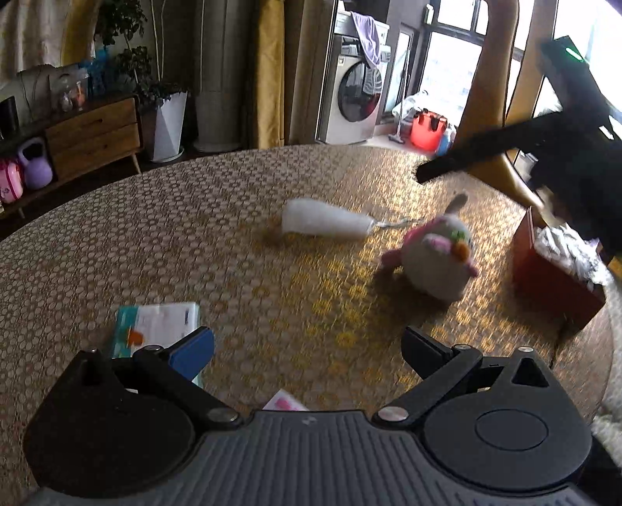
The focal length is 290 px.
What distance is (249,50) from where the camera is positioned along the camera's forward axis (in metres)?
1.260

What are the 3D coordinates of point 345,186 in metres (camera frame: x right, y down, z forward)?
(0.066, -0.130, 0.508)

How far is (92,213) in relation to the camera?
37.8 centimetres

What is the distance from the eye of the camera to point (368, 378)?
0.823ft

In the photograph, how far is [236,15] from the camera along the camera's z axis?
1.102 metres

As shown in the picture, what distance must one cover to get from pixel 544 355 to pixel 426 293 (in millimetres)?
196

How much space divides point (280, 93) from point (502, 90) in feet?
3.849

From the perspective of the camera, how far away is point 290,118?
1582 mm

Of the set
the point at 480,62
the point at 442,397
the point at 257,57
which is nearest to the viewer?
the point at 442,397

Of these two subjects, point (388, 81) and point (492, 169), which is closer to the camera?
point (492, 169)

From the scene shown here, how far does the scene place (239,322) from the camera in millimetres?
281

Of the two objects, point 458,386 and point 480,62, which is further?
point 480,62

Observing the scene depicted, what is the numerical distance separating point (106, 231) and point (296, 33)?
148.0 cm

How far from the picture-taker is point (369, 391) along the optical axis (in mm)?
241

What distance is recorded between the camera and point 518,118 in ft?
2.681

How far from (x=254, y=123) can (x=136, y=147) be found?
2.234ft

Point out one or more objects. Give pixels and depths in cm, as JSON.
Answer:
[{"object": "teal-and-white packet", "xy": [156, 323], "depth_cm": 23.9}, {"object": "white plush rabbit", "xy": [435, 261], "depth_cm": 28.9}, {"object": "red box", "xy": [544, 273], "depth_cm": 33.2}, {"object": "round worktop", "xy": [194, 241], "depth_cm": 35.8}]

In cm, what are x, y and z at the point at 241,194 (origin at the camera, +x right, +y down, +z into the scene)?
(-10.7, -10.5, 45.2)
